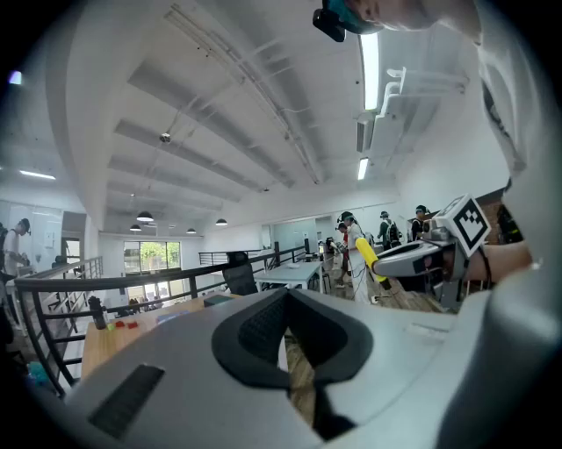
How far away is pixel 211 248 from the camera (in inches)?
251.23

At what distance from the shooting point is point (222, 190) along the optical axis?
217.12 inches

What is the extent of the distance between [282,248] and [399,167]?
17.744ft

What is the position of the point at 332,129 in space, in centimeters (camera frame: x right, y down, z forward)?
(113.4, -208.1, 249.4)

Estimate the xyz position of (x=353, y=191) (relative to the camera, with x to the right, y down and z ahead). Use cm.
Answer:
(266.1, -114.3, 449.0)

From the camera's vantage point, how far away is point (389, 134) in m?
2.20

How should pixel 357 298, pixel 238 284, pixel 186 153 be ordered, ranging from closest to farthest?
pixel 238 284, pixel 357 298, pixel 186 153

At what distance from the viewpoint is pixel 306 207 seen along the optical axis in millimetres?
5130

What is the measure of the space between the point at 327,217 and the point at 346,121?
339.9 centimetres

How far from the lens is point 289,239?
548.9 centimetres

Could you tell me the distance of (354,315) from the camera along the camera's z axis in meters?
0.06

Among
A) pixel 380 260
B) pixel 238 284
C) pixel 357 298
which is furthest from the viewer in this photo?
pixel 357 298

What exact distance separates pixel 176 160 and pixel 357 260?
5.06 metres

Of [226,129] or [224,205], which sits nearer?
[226,129]

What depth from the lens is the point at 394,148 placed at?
262.0 centimetres

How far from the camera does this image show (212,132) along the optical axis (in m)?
2.50

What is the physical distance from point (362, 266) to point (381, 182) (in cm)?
388.7

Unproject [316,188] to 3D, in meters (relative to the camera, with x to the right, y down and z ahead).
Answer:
(1.392, -1.365, 5.071)

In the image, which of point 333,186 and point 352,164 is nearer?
point 352,164

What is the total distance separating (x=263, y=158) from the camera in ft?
12.13

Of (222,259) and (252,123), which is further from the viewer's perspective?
(222,259)

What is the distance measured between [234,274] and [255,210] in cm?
469.6

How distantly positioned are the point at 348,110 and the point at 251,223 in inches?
204.04
